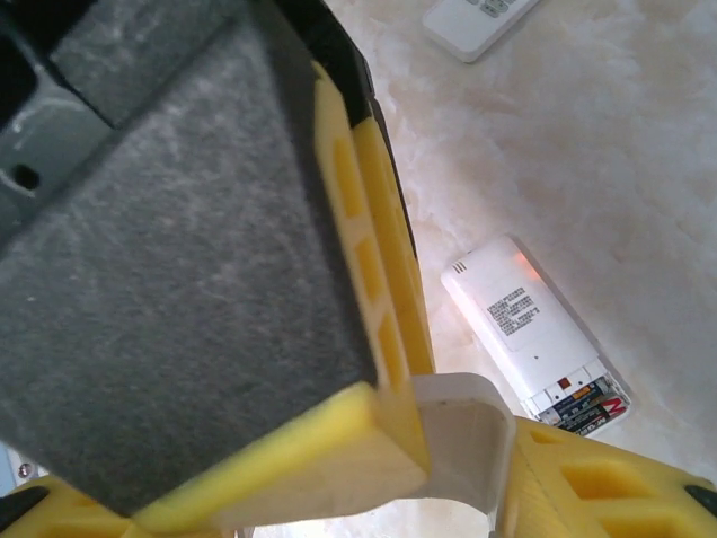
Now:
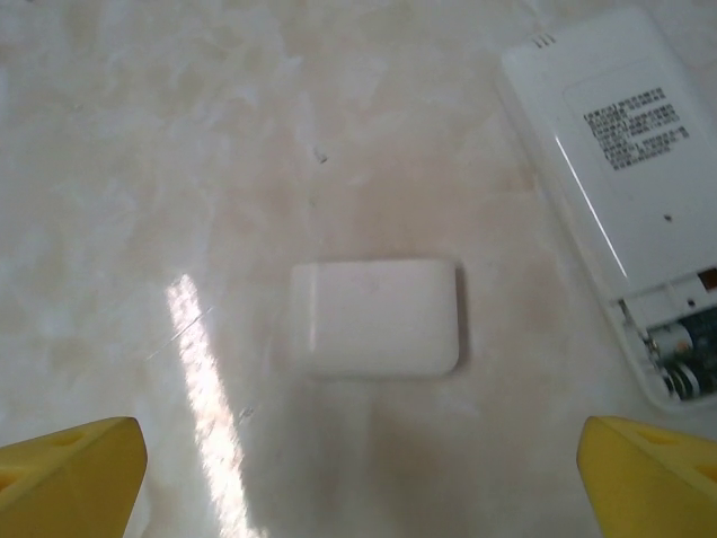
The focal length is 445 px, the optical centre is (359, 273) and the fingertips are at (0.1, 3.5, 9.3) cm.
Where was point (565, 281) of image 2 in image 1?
[499, 390]
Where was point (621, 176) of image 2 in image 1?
[511, 338]
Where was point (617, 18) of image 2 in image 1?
[494, 248]
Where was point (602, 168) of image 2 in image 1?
[501, 336]
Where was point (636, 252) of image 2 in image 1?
[526, 375]
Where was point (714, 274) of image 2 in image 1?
[565, 381]
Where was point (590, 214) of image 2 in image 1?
[503, 358]
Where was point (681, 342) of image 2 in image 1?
[555, 418]
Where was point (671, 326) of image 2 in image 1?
[549, 410]
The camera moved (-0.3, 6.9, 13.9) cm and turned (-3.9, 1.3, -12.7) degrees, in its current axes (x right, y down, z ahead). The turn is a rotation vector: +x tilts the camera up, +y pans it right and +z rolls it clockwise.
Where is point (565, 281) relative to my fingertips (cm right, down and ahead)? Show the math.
In image 1: (499, 390)
Lens distortion: small
With the camera's turn undone = (499, 390) rotated by (3.9, -1.3, 12.7) degrees = (461, 384)
Shift in x = 461 - 565 = -104 px
Pixels from centre = 461 - 359 = 102 px
Depth = (focal length * move right - pixels from centre * move ahead) / shift = (445 * (-0.3) - 102 * 13.9) / (-104) = (-133.5 - 1417.8) / (-104) = -1551.3 / (-104) = 14.9 cm
Right of the camera = (x - centre x) * depth / focal length = (565 - 359) * 14.9 / 445 = 6.9 cm
Down from the camera = (y - centre y) * depth / focal length = (281 - 273) * 14.9 / 445 = 0.3 cm
From the fingertips = (right, down, depth) - fingertips = (6.9, 0.3, 14.9) - (0.1, 3.5, 9.3) = (6.8, -3.2, 5.6) cm
Would closing now pinch that exact spot? no
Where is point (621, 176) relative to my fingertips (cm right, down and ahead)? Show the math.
In image 1: (511, 338)
Lens distortion: small
With the camera's turn undone = (511, 338) rotated by (3.9, -1.3, 12.7) degrees = (484, 337)
Shift in y = 337 - 176 = 161 px
Pixels from centre = 337 - 273 = 64 px
Depth = (focal length * move down - pixels from centre * move ahead) / shift = (445 * 6.9 - 64 * 13.9) / 161 = (3070.5 - 889.6) / 161 = 2180.9 / 161 = 13.5 cm
Right of the camera = (x - centre x) * depth / focal length = (621 - 359) * 13.5 / 445 = 7.9 cm
Down from the camera = (y - centre y) * depth / focal length = (176 - 273) * 13.5 / 445 = -2.9 cm
From the fingertips = (right, down, depth) - fingertips = (7.9, -2.9, 13.5) - (0.1, 3.5, 9.3) = (7.8, -6.4, 4.2) cm
Would closing now pinch that exact spot? no
